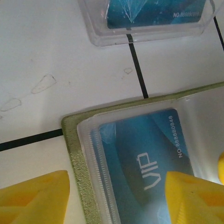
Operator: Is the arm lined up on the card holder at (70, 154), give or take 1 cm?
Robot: No.
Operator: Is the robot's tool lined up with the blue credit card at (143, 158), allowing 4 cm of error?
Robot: Yes.
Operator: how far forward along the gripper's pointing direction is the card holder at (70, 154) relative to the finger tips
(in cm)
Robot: 1.4 cm.
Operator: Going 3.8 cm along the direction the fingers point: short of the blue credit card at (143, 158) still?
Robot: No.
